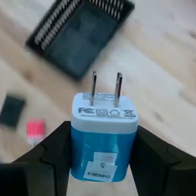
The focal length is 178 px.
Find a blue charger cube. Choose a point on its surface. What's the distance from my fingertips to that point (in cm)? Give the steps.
Where the fingertips would meet: at (99, 129), depth ≈ 10.9 cm
Blue charger cube: at (104, 136), depth ≈ 8.1 cm
Forward = object depth - fingertip depth = 8.1 - 10.9 = -2.8 cm
Right of the fingertips ≈ -0.1 cm
Down from the fingertips ≈ -0.1 cm
Distance = sqrt(forward^2 + right^2 + down^2) = sqrt((-2.8)^2 + (-0.1)^2 + (-0.1)^2) = 2.8 cm
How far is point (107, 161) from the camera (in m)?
0.084
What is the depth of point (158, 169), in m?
0.065
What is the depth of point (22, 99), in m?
0.325
